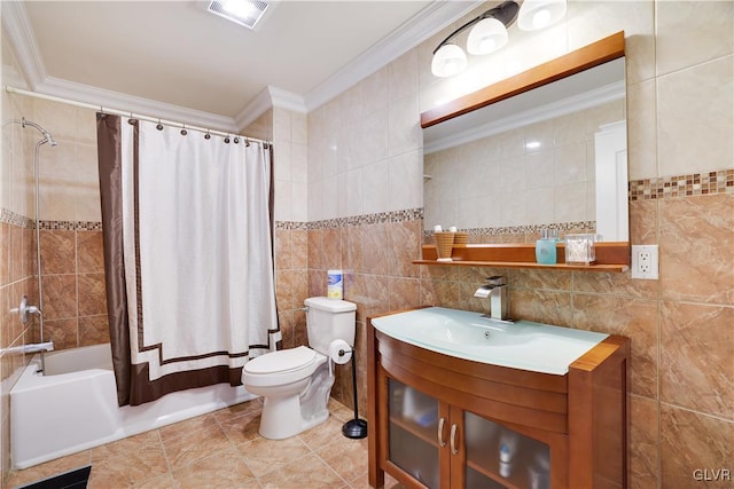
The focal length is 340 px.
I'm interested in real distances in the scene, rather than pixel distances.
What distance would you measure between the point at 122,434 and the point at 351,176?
211 cm

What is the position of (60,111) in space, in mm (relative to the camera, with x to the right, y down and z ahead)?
(-2243, -973, 2496)

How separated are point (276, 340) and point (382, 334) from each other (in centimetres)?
128

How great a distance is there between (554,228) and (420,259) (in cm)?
71

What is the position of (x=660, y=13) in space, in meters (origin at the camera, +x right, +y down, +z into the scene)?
(0.94, -0.74, 1.10)

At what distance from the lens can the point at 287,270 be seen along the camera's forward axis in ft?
8.86

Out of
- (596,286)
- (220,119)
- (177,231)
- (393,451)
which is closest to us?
(596,286)

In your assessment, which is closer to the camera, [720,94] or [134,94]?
[720,94]

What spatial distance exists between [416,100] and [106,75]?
212cm

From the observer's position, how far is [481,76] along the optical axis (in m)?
1.59

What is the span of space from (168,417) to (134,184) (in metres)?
1.48

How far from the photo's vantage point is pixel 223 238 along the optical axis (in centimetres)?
233

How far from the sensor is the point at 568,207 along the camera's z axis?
4.29 feet

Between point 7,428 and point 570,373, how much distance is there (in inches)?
99.6

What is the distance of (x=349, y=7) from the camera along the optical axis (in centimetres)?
172

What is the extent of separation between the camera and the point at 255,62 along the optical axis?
2207 mm

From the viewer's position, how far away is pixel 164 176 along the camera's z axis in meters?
2.14

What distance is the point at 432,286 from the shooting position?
1.81 meters

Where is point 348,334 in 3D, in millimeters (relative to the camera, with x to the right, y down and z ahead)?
(-125, 597, 2250)

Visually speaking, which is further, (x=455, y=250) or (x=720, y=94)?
(x=455, y=250)

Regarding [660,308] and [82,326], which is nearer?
[660,308]

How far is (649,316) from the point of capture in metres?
1.14

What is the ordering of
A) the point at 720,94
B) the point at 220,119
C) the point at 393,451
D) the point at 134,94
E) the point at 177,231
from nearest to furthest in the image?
the point at 720,94 → the point at 393,451 → the point at 177,231 → the point at 134,94 → the point at 220,119
